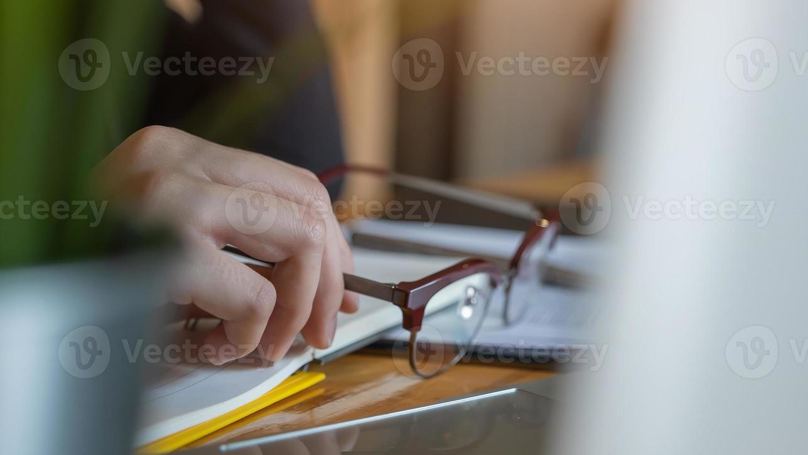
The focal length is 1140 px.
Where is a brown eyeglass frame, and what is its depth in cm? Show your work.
Position in the image: (449, 274)
Opposite edges: (239, 258), (557, 230)
Size in the image = √((557 − 239)² + (258 − 230)²) = 319 px
Physical size ≈ 12.3 cm
Depth = focal length × physical size ÷ size in the image = 1140 × 12.3 ÷ 319 = 44.0 cm
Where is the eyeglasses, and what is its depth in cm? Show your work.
Position in the image: (457, 284)
Opposite edges: (255, 262), (557, 231)
Size in the image = √((557 − 255)² + (262 − 231)²) = 304 px
Physical size ≈ 12.0 cm
Depth = focal length × physical size ÷ size in the image = 1140 × 12.0 ÷ 304 = 45.0 cm
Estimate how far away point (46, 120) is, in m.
0.238
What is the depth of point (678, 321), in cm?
28.5
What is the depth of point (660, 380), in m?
0.286
